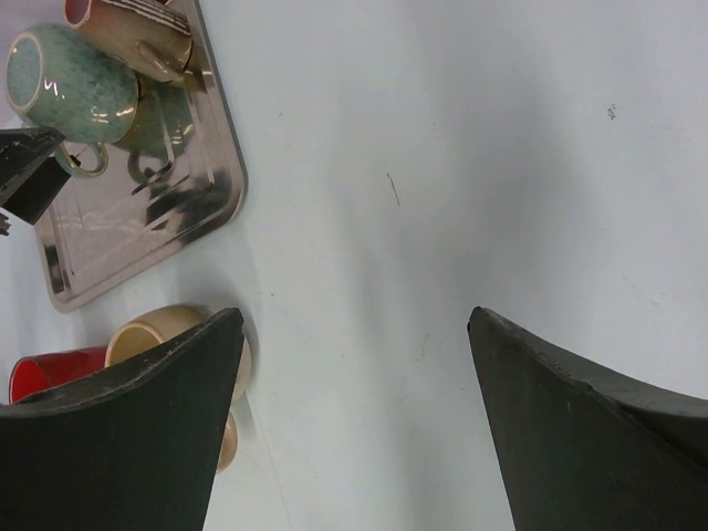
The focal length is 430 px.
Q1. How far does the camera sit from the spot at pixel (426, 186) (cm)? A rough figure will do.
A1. approximately 30 centimeters

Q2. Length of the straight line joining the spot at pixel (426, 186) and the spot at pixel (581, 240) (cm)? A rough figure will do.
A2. approximately 10 centimeters

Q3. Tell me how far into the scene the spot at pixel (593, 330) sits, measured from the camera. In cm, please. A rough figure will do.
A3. approximately 25 centimeters

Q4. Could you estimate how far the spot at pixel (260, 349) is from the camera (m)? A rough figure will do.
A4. approximately 0.38 meters

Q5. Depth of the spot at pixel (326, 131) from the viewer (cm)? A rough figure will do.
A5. approximately 34 centimeters

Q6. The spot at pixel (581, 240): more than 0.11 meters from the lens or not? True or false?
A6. true

